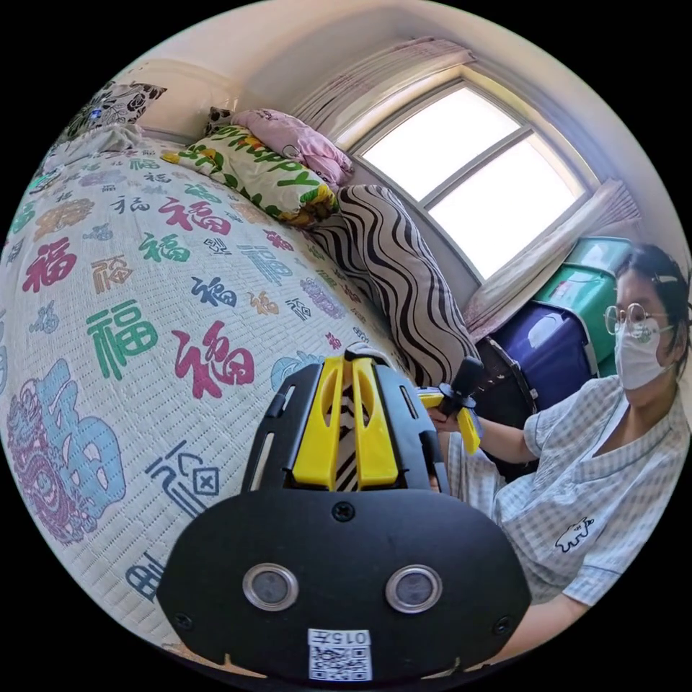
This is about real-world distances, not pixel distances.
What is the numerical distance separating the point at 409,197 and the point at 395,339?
3.792ft

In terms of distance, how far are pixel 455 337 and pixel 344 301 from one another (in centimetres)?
50.8

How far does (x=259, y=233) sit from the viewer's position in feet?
2.03

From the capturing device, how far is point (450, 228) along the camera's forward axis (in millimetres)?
1296

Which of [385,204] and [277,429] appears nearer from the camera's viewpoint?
[277,429]

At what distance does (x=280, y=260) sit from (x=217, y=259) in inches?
10.12

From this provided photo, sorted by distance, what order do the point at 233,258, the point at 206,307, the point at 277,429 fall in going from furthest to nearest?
the point at 233,258 → the point at 206,307 → the point at 277,429

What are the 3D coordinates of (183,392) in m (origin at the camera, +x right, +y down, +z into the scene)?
(-0.216, 0.052, 0.209)

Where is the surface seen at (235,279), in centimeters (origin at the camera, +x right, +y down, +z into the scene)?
(-25.6, -16.6, 39.7)

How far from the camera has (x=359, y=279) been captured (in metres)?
1.06

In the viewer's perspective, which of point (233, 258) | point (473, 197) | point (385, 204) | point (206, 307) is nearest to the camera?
point (206, 307)

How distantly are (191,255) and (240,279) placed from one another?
0.424ft

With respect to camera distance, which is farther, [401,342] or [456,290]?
[456,290]

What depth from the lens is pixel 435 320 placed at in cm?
80.5

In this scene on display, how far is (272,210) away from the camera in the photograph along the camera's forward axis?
791 millimetres

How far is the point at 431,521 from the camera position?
0.04 m

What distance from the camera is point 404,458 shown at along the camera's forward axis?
66 millimetres

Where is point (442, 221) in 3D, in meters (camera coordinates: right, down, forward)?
(0.739, -1.036, 1.302)

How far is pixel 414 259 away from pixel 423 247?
0.14 meters

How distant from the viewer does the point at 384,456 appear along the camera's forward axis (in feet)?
0.22

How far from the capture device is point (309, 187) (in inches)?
31.09

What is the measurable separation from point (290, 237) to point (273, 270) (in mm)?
397
